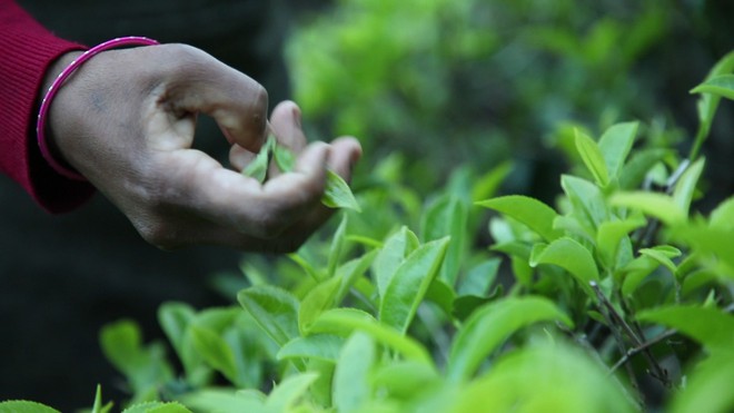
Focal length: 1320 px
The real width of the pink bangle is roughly 6.1cm.
